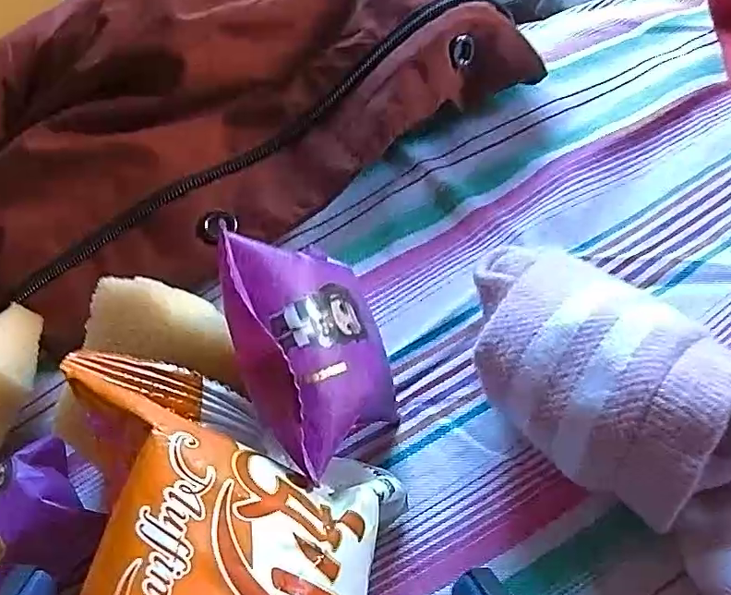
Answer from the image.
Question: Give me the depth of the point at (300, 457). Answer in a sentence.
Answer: The point at (300, 457) sits about 11.2cm away.

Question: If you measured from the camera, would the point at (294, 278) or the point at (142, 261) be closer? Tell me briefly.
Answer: Looks like the point at (294, 278).

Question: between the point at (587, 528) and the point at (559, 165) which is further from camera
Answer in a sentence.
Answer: The point at (559, 165), it's more distant.

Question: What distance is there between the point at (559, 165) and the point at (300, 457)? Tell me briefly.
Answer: Estimated: 16.8cm.

